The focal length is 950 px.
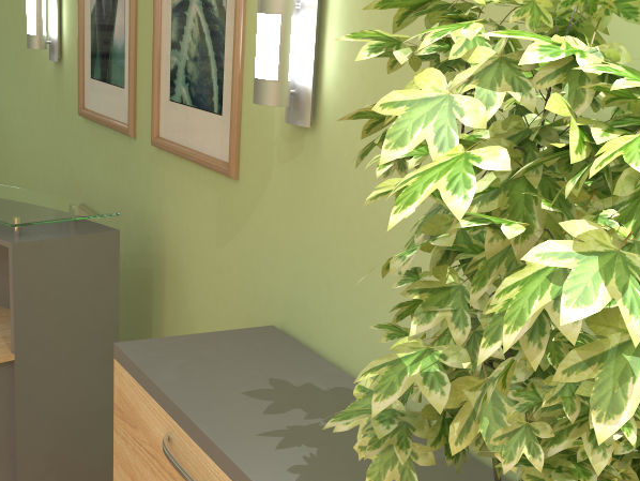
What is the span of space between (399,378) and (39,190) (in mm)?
4150

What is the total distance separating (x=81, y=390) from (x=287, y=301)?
3.34ft

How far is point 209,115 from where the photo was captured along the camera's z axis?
118 inches

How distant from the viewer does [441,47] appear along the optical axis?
4.70 feet

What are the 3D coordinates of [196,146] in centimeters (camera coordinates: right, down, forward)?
(-40, -30, 309)

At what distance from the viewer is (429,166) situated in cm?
101

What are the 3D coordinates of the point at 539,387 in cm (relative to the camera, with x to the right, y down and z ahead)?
(26, 17, 111)

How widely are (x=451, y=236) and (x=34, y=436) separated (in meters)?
2.36

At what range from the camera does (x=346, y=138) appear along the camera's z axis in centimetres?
230

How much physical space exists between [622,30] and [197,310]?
1937 mm

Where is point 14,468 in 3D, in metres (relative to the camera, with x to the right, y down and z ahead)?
(-1.02, 0.76, 3.12)

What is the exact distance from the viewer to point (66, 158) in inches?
175

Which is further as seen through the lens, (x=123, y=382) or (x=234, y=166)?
(x=234, y=166)

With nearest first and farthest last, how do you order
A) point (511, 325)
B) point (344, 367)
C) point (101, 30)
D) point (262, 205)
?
point (511, 325) → point (344, 367) → point (262, 205) → point (101, 30)

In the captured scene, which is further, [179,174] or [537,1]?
[179,174]

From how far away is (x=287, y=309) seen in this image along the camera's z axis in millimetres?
2611

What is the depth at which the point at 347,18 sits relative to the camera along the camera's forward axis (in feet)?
7.44

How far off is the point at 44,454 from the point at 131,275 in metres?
0.85

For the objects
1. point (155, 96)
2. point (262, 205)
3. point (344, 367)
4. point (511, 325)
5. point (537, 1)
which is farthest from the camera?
point (155, 96)

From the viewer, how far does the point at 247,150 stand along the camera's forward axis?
277 cm

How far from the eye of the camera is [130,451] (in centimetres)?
236

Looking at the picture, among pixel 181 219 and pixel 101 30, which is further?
pixel 101 30

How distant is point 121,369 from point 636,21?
5.43 feet
